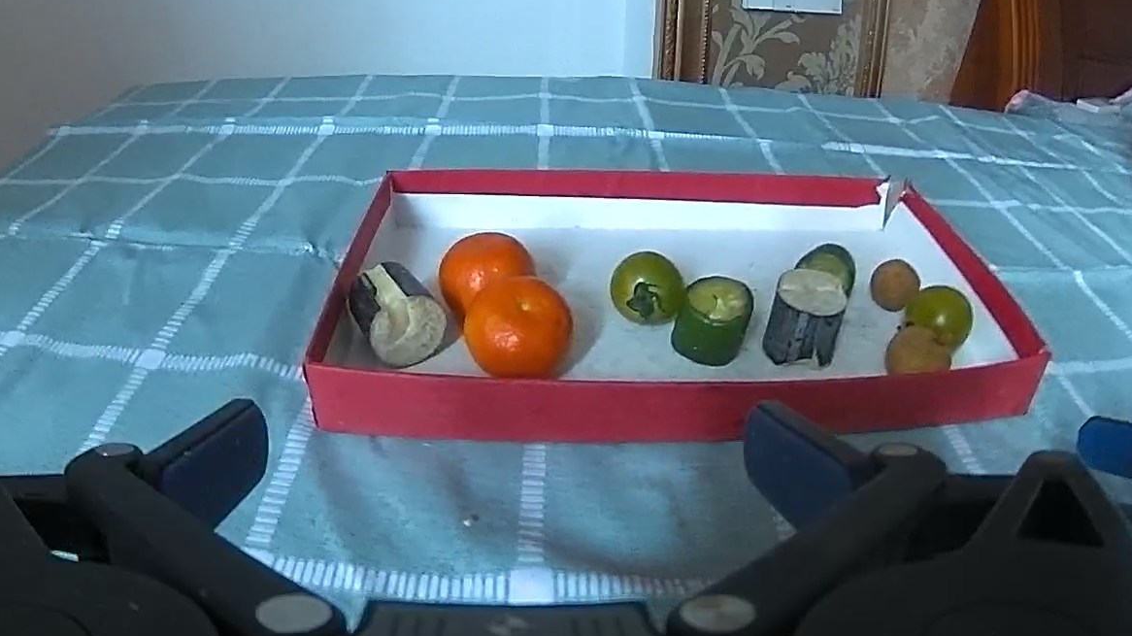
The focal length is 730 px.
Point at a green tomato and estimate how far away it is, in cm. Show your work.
Position in the image: (648, 284)
Endpoints: (609, 288), (683, 288)
Size in the image = 683 - 609 = 74 px
Physical size ~ 3.4 cm
Depth = focal length * physical size / size in the image = 730 * 3.4 / 74 = 33.5 cm
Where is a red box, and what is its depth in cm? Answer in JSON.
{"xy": [442, 397], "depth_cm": 25.3}
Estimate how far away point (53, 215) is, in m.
0.434
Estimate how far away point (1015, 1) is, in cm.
93.8
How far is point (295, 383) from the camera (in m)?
0.293
